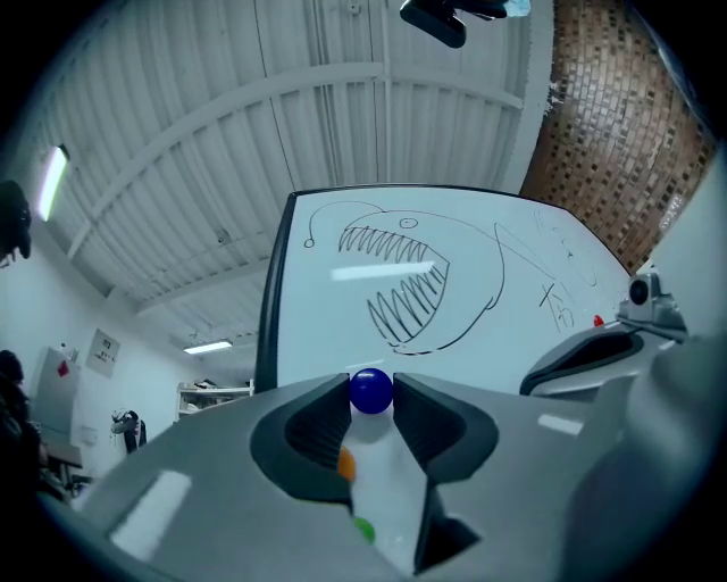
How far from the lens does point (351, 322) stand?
0.150 meters

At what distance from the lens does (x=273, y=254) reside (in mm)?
206

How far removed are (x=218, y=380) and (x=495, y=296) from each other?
4.573 meters

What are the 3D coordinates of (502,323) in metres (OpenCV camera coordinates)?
(0.140, 0.036, 0.149)

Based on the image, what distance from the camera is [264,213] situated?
54.57 inches

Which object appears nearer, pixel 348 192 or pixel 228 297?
pixel 348 192

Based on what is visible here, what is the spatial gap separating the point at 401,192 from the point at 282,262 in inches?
11.52

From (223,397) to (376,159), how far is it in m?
4.007

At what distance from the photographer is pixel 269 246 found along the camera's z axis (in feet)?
5.437

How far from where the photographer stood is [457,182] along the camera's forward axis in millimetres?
1522

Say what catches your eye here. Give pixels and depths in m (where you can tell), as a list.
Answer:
- orange magnet (347, 460)
- green magnet (364, 529)
- blue magnet (372, 390): 0.097 m

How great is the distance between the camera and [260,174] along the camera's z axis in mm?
1132

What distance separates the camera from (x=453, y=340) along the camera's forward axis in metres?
0.139

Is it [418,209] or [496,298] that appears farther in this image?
[418,209]

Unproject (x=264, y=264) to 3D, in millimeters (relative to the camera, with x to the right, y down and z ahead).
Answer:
(-1165, -276, 1755)

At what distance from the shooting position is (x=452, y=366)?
0.125 metres

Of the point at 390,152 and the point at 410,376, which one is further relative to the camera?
the point at 390,152

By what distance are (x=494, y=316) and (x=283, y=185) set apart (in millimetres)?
1675
